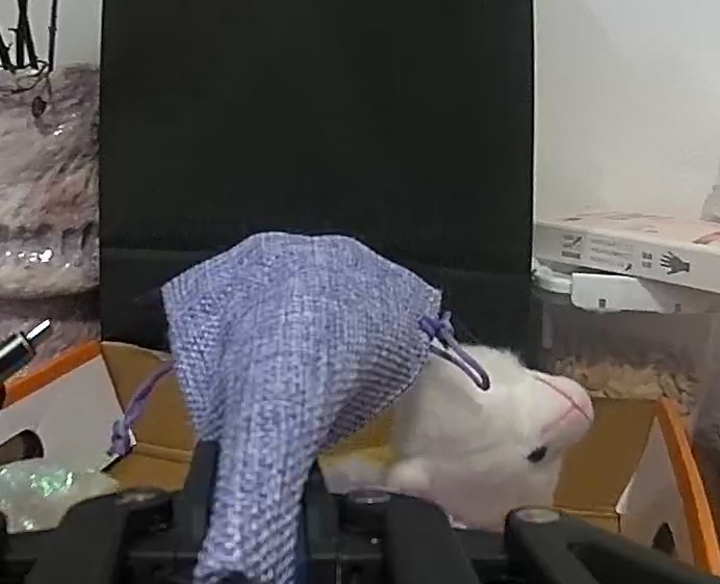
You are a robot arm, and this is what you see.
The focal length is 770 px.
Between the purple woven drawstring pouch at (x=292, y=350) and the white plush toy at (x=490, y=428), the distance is 10.9 cm.
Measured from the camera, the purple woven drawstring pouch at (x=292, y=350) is 13.4 cm away.
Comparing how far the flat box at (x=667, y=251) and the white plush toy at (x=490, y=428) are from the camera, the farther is the flat box.
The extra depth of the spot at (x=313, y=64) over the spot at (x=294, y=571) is 31.2 cm.
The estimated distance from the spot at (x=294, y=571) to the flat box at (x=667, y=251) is 33.2 cm.
